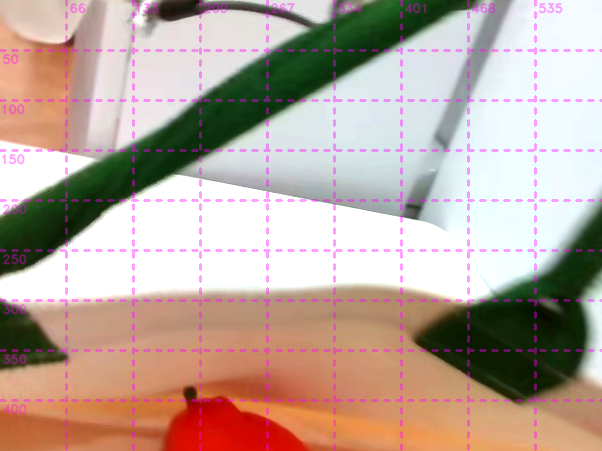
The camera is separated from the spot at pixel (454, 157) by seventy-six centimetres.
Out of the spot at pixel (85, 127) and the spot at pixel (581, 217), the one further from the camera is the spot at pixel (85, 127).
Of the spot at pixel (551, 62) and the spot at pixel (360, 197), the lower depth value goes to the spot at pixel (551, 62).
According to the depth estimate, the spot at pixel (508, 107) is sixty-six centimetres from the camera.
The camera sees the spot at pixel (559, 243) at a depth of fifty-five centimetres.
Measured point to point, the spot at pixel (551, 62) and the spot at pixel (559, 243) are nineteen centimetres apart.
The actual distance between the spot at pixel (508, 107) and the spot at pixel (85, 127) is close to forty-nine centimetres.
